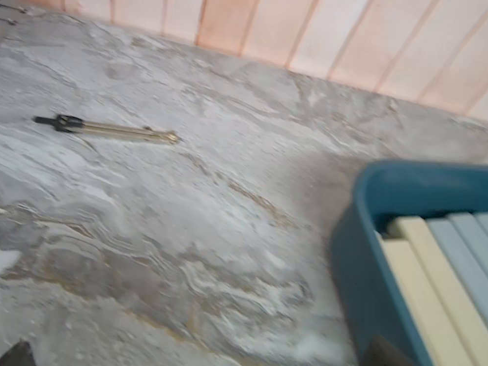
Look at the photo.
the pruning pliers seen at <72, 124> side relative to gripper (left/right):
left
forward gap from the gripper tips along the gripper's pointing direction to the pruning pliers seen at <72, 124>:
9 inches
